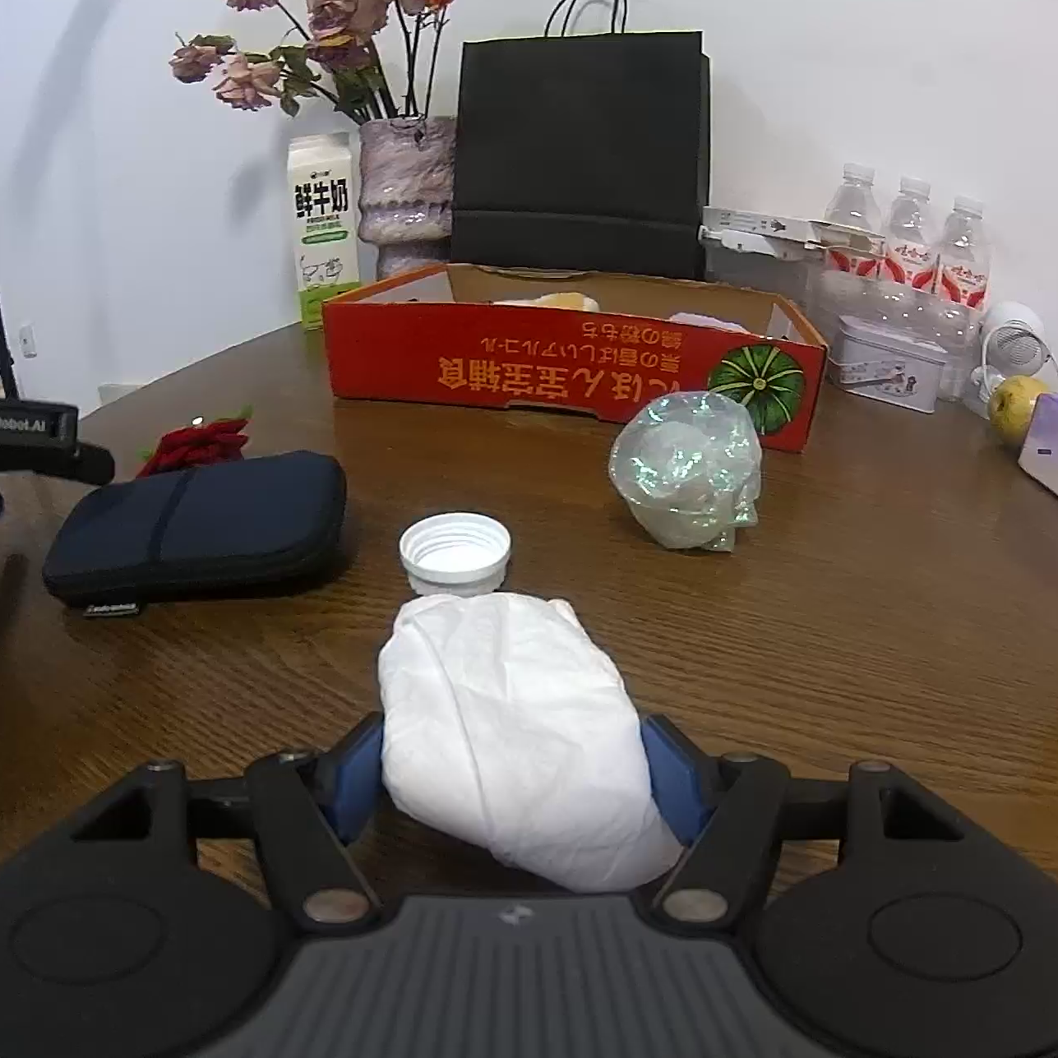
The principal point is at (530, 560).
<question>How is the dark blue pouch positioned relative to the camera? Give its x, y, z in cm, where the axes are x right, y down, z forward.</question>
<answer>[-12.5, -2.2, 21.5]</answer>
